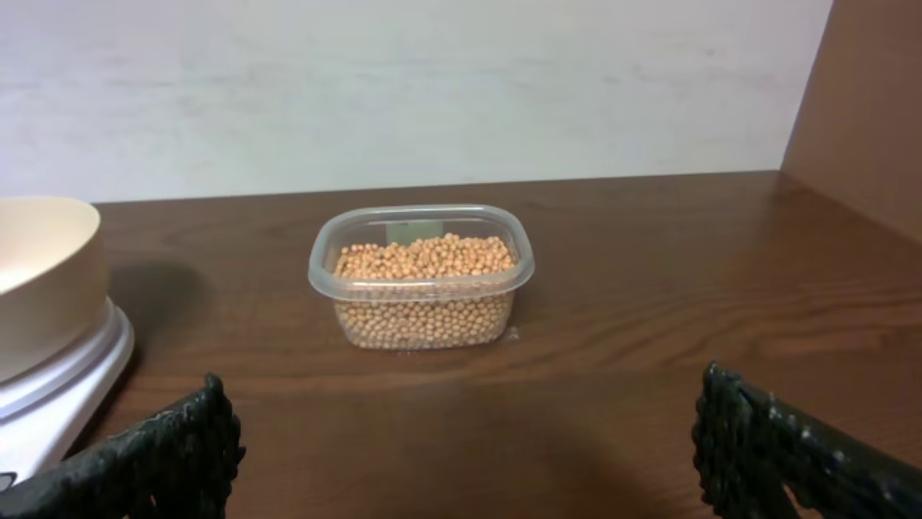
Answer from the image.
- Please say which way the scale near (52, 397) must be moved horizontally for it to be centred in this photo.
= right
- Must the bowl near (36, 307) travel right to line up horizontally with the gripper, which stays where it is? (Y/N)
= Y
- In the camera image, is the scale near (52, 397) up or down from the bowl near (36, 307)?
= down
